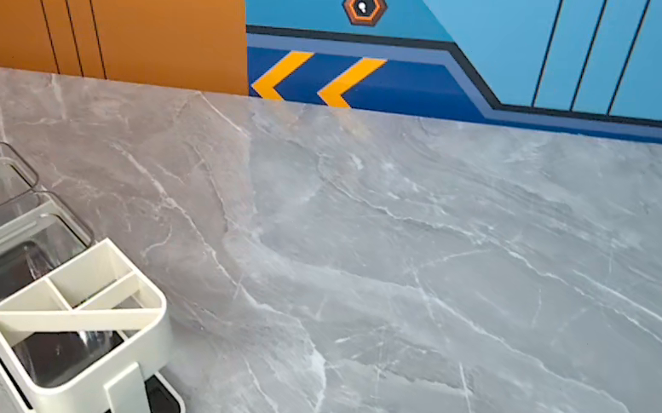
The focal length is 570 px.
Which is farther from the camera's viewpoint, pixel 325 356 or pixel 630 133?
pixel 630 133

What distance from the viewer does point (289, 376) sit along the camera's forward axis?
1.347 feet

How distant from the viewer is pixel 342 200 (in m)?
0.554

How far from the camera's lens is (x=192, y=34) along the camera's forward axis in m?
0.672

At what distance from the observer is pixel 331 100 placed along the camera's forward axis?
0.698m

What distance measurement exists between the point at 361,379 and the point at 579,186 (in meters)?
0.307

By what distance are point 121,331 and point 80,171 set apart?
0.308m

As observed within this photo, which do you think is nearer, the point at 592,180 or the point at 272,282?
the point at 272,282

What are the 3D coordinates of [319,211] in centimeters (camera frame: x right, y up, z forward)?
(-1.5, -0.3, 54.1)

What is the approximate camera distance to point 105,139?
0.609 m

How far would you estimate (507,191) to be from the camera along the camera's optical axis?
22.86 inches

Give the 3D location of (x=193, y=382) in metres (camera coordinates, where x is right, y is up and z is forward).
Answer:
(-0.099, -0.115, 0.400)

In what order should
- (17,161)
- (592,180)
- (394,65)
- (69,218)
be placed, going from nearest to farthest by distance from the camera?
(69,218), (17,161), (592,180), (394,65)

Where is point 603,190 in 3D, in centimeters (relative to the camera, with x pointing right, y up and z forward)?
(24.9, 1.6, 58.9)

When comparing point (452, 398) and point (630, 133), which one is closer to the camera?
point (452, 398)

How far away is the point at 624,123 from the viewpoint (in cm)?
66.4

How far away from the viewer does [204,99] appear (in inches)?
26.73

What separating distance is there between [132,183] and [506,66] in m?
0.412

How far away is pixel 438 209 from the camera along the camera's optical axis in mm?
555

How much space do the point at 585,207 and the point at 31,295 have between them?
0.480 meters

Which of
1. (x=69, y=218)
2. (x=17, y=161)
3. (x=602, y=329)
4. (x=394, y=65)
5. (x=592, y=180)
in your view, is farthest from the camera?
(x=394, y=65)

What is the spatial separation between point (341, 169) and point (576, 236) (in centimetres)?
21.4

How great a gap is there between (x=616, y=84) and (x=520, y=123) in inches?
3.77
